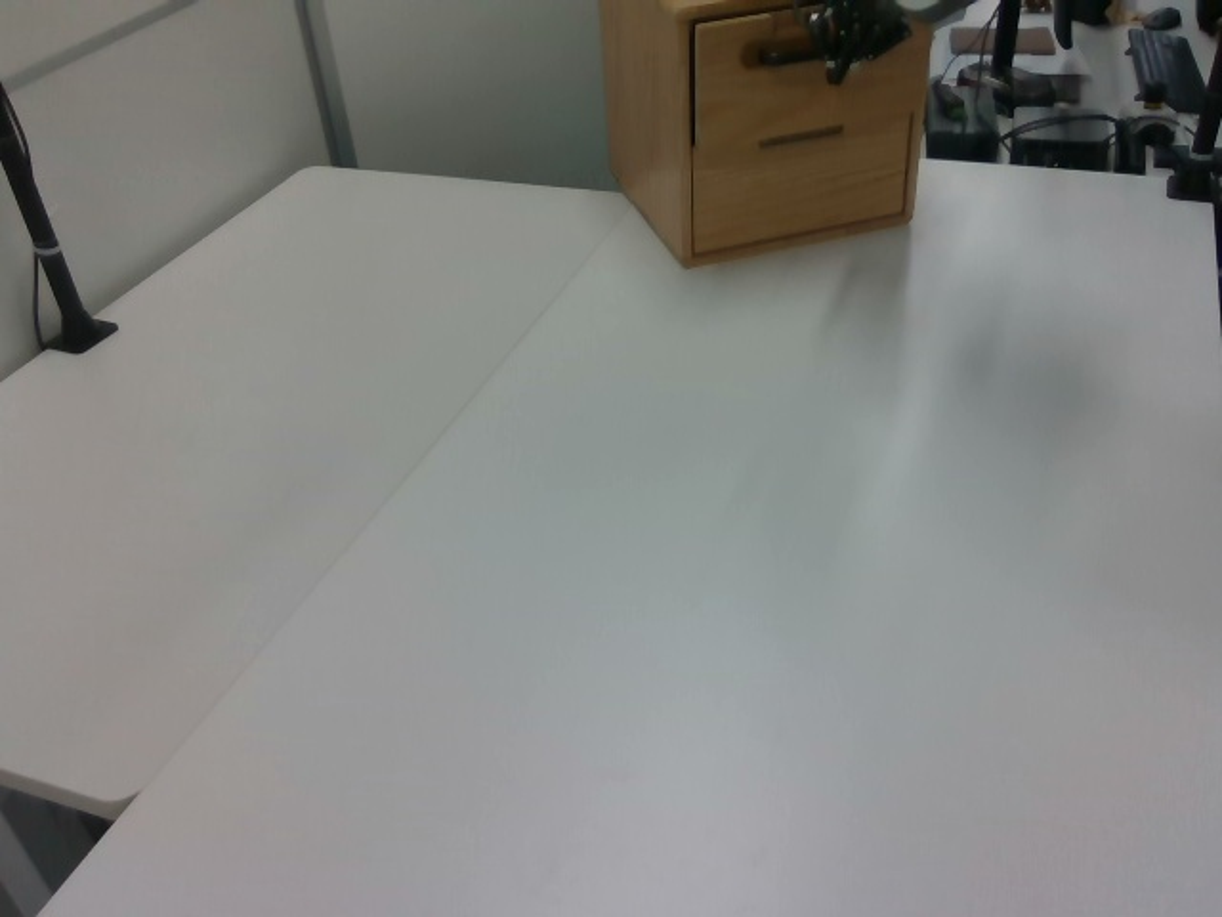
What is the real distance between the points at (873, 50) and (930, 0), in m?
0.28
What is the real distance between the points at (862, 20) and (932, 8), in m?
0.23
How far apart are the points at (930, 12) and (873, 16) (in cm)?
18.8
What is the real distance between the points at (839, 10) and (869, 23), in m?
0.05
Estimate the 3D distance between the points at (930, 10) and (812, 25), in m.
0.24
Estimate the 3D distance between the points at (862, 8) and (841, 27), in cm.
5.1
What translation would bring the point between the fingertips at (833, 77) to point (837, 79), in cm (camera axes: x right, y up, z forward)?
0.3, -0.4, -0.7
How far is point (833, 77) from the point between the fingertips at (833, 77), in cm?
1.6
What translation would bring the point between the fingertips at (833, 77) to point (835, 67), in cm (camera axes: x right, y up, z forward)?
-0.3, 0.3, -2.6
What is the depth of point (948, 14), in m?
1.11
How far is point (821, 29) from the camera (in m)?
1.34
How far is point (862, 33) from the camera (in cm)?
134.7
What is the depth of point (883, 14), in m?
1.29
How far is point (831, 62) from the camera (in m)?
1.39
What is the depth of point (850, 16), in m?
1.32
